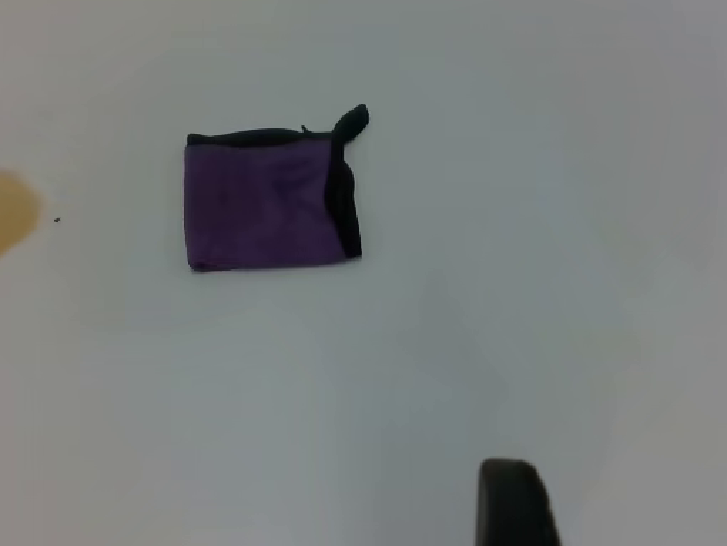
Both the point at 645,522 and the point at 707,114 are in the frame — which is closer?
the point at 645,522

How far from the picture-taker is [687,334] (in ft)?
1.728

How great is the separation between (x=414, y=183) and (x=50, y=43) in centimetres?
30.9

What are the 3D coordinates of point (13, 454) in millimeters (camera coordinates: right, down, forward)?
(-197, 102, 488)

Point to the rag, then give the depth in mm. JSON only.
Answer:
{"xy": [270, 203], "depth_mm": 574}

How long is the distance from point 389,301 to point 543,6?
297mm

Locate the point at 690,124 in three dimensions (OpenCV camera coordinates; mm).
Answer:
(229, -104, 618)

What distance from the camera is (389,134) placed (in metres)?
0.617

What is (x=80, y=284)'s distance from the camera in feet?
1.802

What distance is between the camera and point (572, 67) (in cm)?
65.1

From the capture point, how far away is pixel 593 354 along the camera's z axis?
52.0 cm

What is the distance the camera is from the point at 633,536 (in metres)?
0.460

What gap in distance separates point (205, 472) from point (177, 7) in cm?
38.9

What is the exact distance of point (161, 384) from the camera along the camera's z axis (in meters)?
0.510

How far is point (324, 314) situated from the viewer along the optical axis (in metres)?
0.536

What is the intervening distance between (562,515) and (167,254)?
11.39 inches

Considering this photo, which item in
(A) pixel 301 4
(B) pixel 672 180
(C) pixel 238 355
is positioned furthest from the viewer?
(A) pixel 301 4
